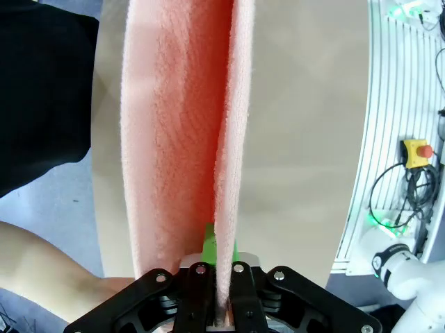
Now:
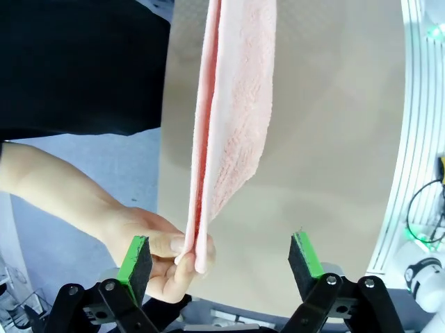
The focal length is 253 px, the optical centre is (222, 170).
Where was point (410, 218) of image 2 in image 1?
[373, 203]
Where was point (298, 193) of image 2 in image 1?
[253, 191]
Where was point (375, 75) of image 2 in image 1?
[336, 56]
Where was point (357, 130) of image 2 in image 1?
[316, 117]
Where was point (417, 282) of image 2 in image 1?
[387, 271]
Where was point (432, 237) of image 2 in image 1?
[397, 222]
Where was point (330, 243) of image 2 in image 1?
[292, 241]
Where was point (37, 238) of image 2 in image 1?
out of view
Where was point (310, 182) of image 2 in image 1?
[266, 178]
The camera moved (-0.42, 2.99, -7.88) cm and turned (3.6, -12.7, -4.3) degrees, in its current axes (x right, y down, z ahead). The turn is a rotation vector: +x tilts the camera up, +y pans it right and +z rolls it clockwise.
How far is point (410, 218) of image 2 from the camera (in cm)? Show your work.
Same point in image 1: (373, 203)
Lens distortion: too large to triangulate
Depth ~ 62.1 cm
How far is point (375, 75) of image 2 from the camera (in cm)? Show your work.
Same point in image 1: (336, 56)
Lens distortion: too large to triangulate
Depth ~ 47.8 cm
